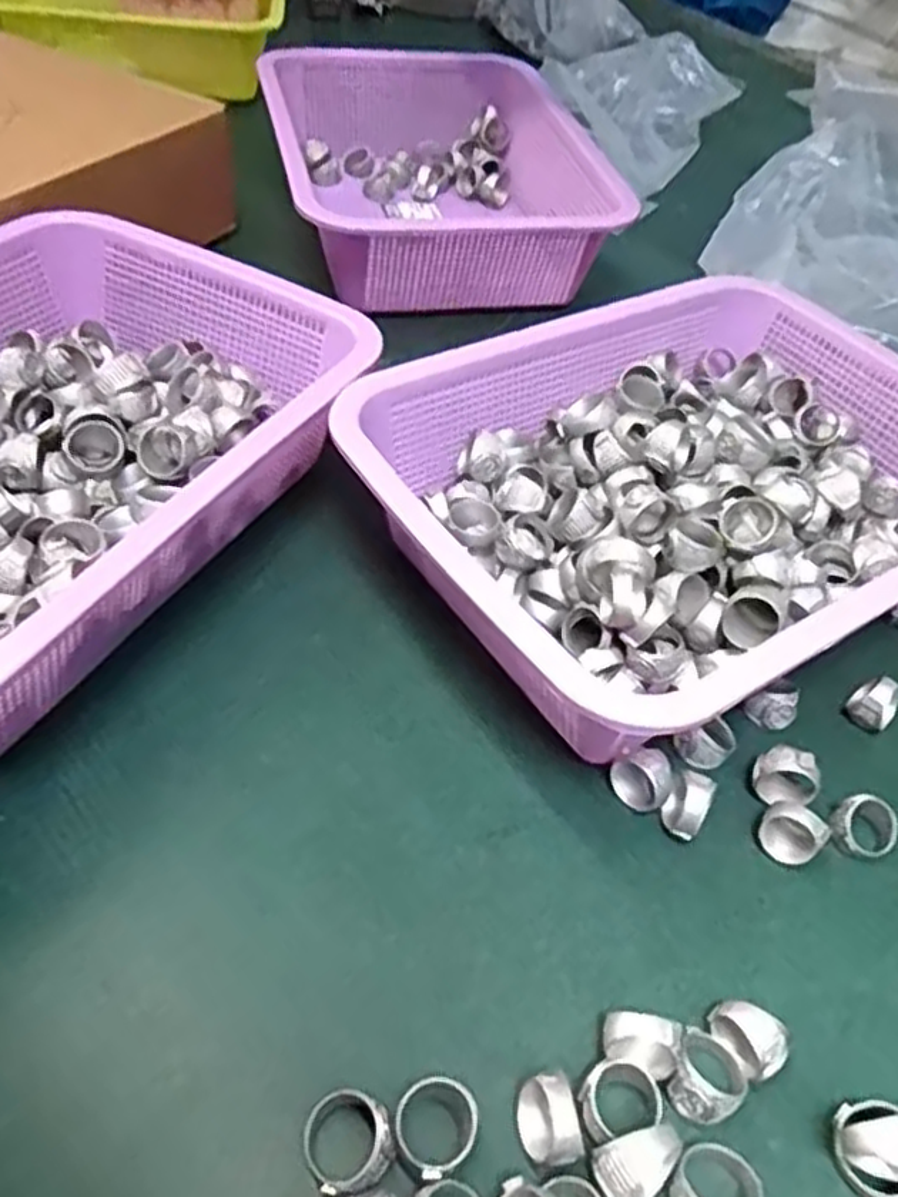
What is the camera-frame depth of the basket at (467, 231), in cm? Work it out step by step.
Edges: (287, 186), (629, 186)
Physical size across the line of sight ≈ 25.3 cm
Size in pixels = 629 - 287 = 342 px
Focal length ≈ 900 px
Distance = focal length × physical size / size in pixels = 900 × 25.3 / 342 = 66.6 cm
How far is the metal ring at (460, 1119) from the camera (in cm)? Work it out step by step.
Edges: (436, 1075), (436, 1181)
Physical size across the line of sight ≈ 3.3 cm
Size in pixels = 1181 - 1075 = 106 px
Distance = focal length × physical size / size in pixels = 900 × 3.3 / 106 = 28.0 cm
